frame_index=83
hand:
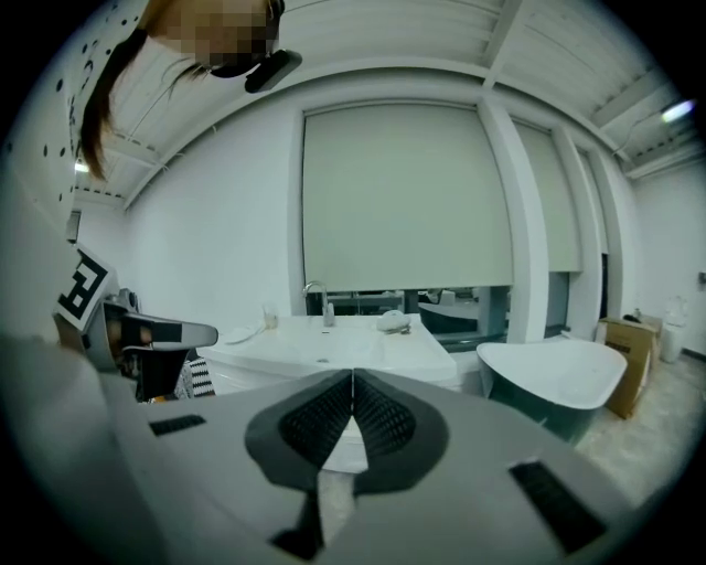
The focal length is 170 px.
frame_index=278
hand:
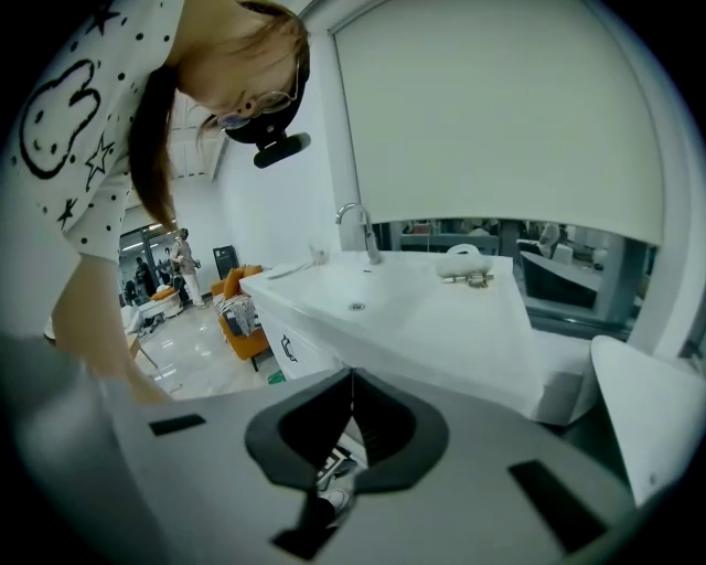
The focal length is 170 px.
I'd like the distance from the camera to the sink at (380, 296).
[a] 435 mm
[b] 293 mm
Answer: [a]
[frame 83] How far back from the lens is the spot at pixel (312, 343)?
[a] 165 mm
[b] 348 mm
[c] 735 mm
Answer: [c]
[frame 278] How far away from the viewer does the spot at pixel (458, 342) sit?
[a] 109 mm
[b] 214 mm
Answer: [b]
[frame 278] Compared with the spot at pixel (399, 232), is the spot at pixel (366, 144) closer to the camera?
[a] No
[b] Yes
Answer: [b]
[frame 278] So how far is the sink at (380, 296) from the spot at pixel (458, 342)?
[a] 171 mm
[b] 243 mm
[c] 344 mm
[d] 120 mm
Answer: [b]
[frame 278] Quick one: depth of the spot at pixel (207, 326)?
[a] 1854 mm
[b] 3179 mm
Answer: [a]
